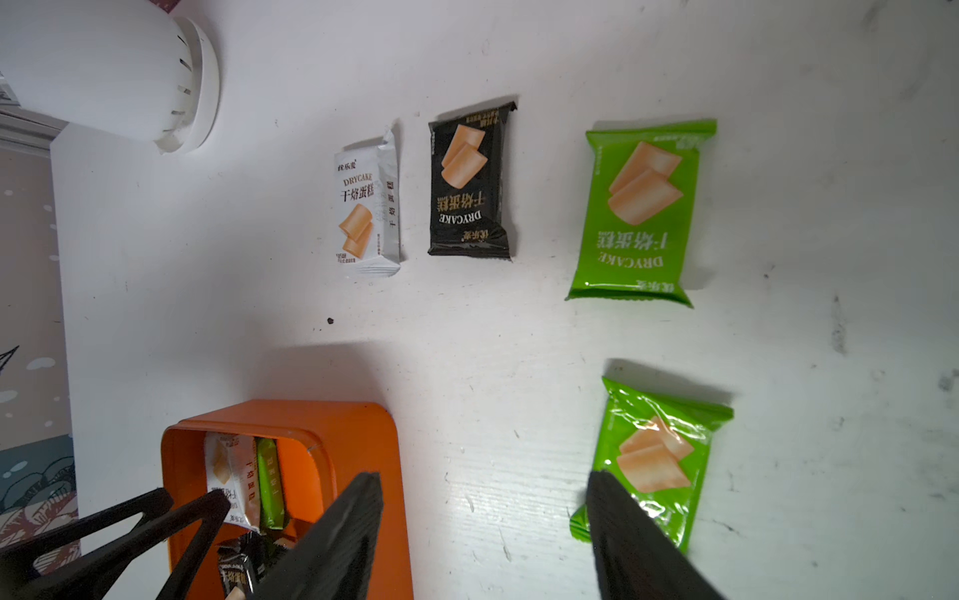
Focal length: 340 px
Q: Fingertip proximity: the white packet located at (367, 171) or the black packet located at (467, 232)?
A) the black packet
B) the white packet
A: A) the black packet
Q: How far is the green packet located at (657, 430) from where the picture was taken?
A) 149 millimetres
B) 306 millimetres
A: A) 149 millimetres
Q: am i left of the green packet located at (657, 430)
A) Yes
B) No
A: A) Yes
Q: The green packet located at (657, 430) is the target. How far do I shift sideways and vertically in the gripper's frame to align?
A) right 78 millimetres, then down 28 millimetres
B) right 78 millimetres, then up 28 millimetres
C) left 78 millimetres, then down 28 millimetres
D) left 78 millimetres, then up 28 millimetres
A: A) right 78 millimetres, then down 28 millimetres
